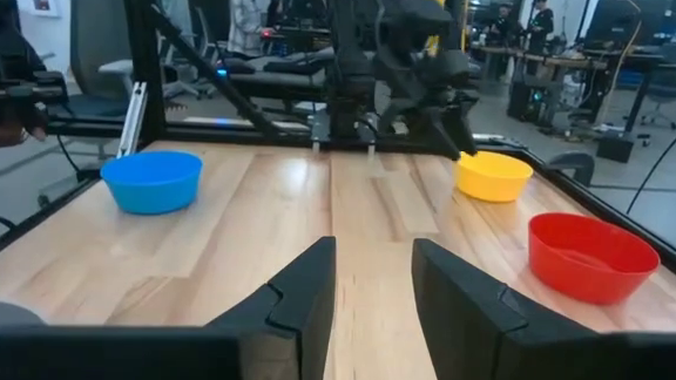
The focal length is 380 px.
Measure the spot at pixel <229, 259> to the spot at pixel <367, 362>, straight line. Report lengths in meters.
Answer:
0.18 m
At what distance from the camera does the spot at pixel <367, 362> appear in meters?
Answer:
0.29 m
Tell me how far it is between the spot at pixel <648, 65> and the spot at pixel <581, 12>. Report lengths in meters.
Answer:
0.95 m
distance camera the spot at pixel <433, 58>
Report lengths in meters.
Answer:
0.51 m
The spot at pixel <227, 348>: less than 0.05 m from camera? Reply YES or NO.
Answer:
YES
